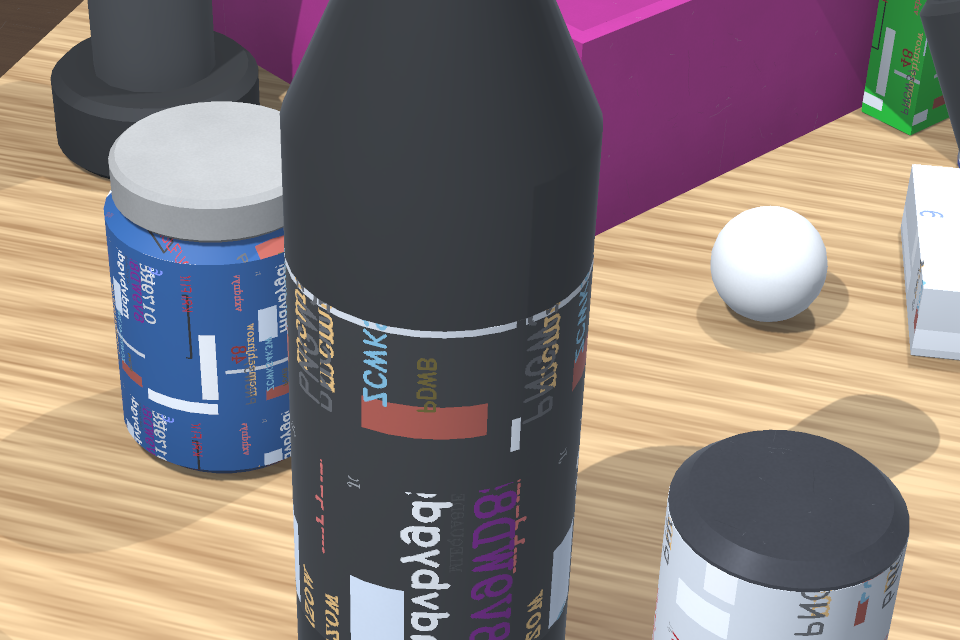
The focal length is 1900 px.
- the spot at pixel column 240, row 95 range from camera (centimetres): 78
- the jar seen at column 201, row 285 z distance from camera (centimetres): 58
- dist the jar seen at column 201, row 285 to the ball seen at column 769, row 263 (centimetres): 22
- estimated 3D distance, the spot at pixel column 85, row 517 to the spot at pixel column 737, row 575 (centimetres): 27
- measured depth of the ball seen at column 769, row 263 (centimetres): 68
